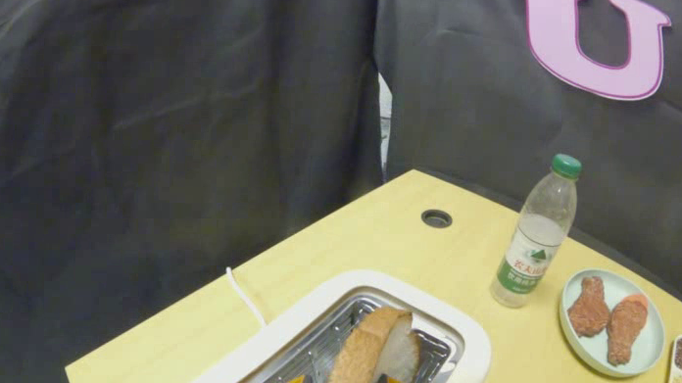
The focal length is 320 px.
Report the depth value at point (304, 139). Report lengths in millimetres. 686 mm
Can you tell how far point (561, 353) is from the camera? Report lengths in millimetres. 280 mm
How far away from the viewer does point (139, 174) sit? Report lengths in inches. 19.2 in
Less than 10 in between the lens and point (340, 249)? no
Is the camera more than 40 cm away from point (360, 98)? yes
